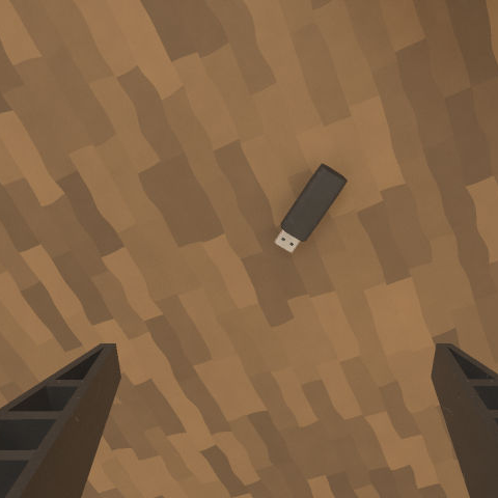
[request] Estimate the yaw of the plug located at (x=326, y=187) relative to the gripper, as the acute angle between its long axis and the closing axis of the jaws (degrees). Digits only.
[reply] 59
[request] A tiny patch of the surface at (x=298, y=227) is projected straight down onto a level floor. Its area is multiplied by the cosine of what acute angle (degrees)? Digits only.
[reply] 0
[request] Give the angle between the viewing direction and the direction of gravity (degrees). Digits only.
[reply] 25
